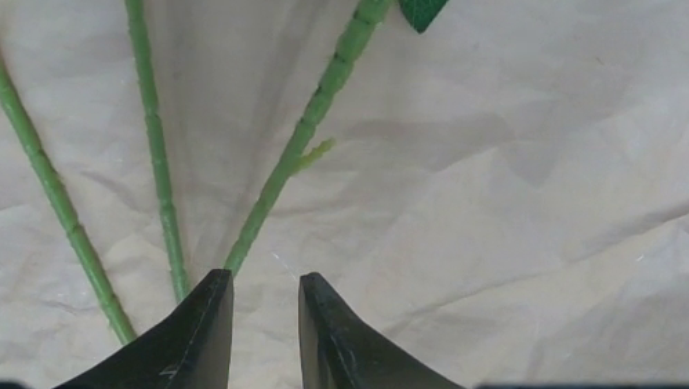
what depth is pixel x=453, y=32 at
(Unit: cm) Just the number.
17
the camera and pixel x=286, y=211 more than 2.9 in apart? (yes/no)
Yes.
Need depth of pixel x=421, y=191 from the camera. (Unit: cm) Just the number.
18
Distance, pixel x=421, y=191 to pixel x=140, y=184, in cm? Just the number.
9
